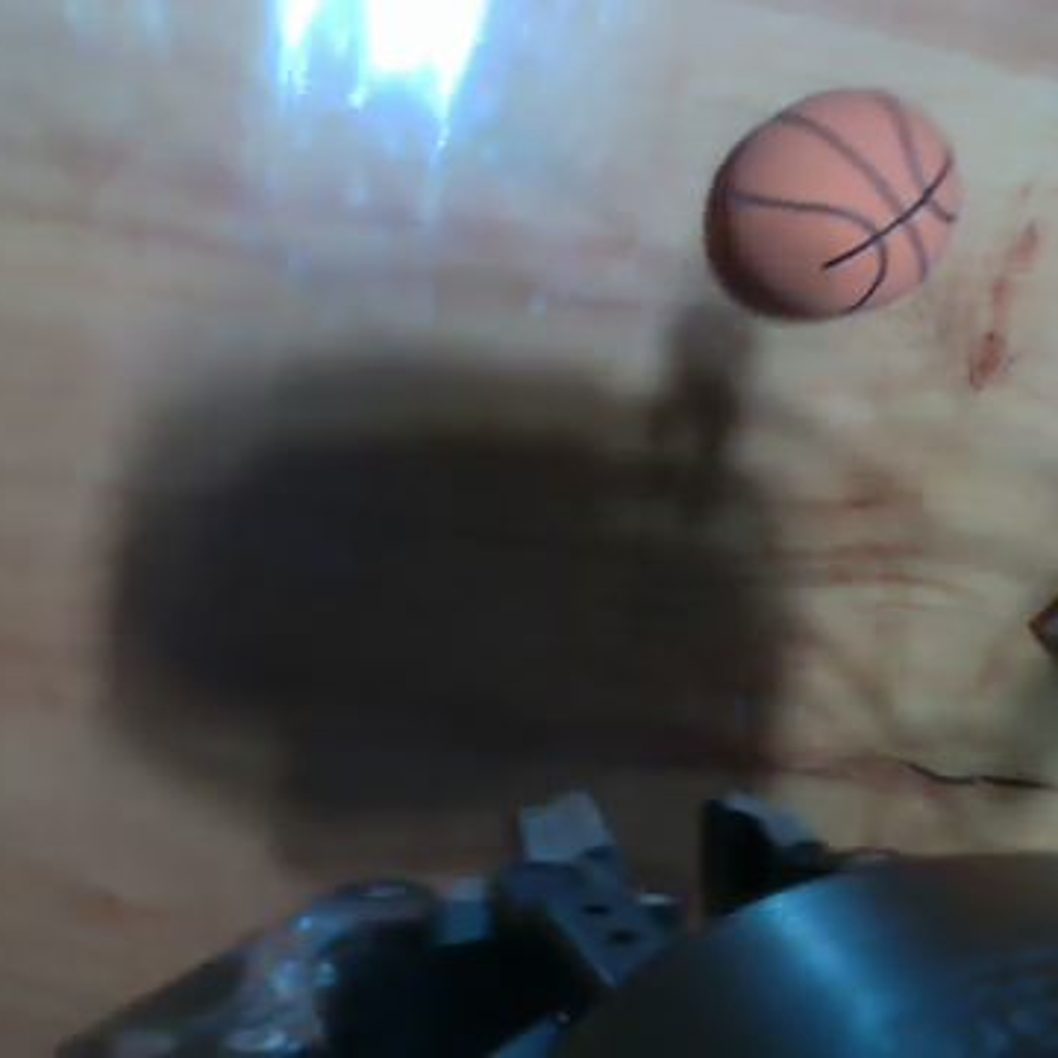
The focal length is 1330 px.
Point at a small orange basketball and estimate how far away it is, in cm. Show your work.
Position in the image: (833, 210)
Edges: (836, 92), (836, 312)
Size in the image = 312 - 92 = 220 px
Physical size ≈ 5.7 cm
Distance from the camera = focal length * physical size / size in the image = 1330 * 5.7 / 220 = 34.5 cm
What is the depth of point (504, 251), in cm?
39.7
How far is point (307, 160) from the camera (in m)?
0.388
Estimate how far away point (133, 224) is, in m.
0.391
